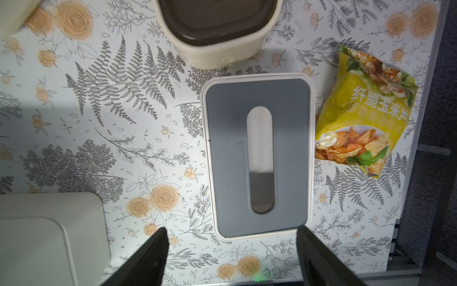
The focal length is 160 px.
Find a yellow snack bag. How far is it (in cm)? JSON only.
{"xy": [362, 121], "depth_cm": 19.7}
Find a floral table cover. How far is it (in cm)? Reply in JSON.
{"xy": [100, 119], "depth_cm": 21.7}
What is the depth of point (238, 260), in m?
0.270
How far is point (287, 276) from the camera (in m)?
0.283
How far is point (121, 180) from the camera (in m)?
0.233
